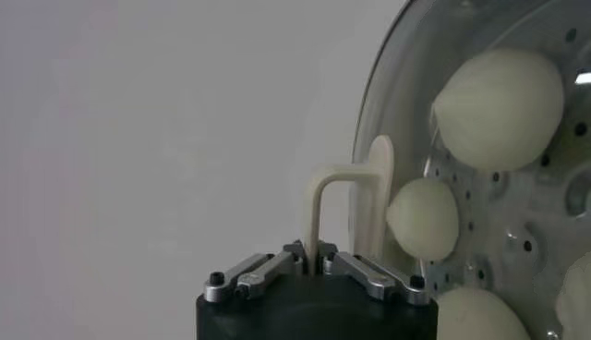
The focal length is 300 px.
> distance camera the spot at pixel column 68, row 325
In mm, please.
525 millimetres.
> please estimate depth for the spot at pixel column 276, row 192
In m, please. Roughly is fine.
0.50 metres.
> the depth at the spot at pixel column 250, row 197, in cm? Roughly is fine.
50 centimetres.
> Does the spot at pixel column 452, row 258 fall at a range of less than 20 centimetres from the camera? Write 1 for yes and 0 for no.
0
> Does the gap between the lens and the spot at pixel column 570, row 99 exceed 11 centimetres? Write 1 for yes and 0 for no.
1
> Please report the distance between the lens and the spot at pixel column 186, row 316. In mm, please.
533 millimetres.
